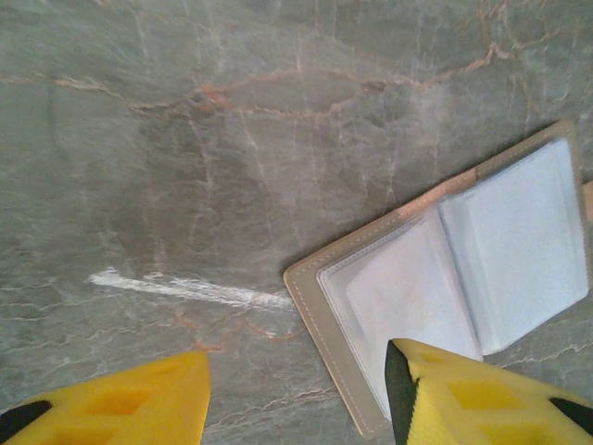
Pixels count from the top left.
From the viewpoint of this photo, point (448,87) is 157mm away.
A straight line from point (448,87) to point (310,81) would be 63mm long.
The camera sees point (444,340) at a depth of 183mm.
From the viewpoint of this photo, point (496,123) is 168mm away.
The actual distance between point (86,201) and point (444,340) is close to 173mm.
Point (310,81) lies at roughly 140mm from the camera.
